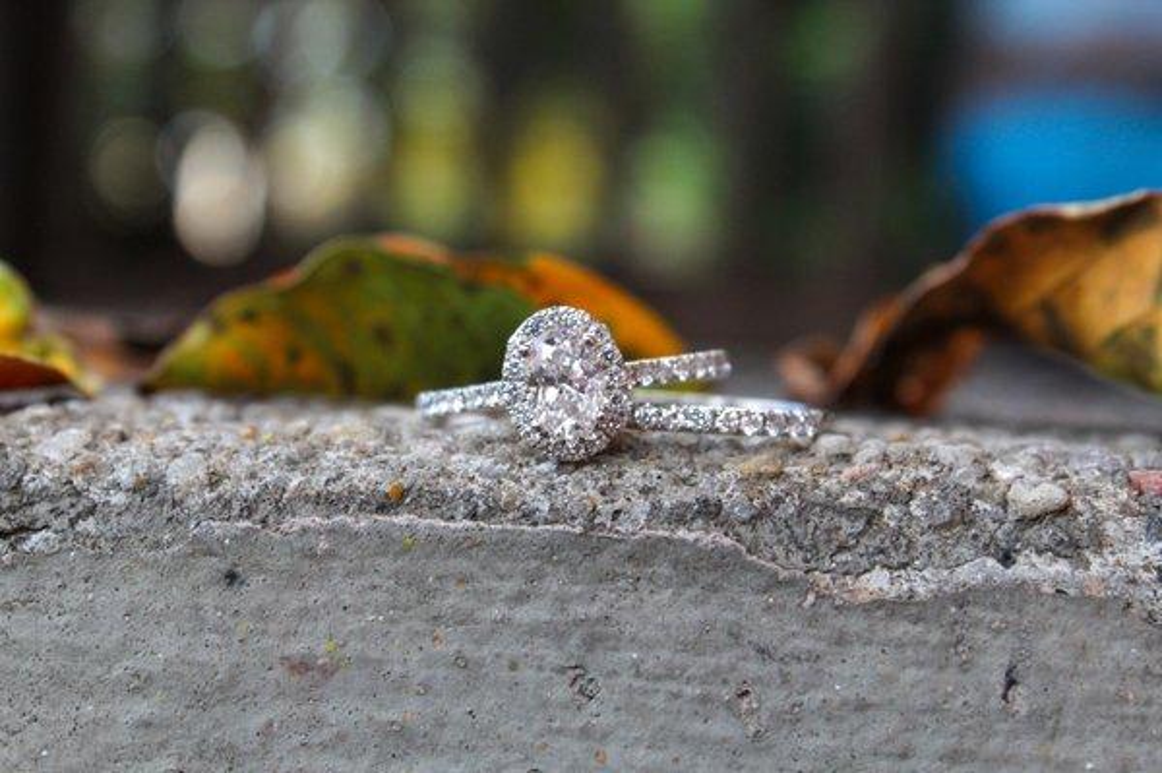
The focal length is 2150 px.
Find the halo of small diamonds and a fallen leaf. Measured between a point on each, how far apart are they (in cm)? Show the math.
Halo of small diamonds: at (566, 384), depth ≈ 12.3 cm
Fallen leaf: at (388, 320), depth ≈ 14.3 cm
Difference across the image ≈ 1.3 cm
Depth difference = 14.3 - 12.3 = 2.0 cm
Straight-line distance = √(difference across the image² + depth difference²) = √(1.3² + 2.0²) = 2.4 cm
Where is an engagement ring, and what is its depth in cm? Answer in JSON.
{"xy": [603, 396], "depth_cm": 12.3}
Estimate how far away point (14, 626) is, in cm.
11.8
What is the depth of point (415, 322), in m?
0.144
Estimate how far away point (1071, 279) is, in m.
0.139
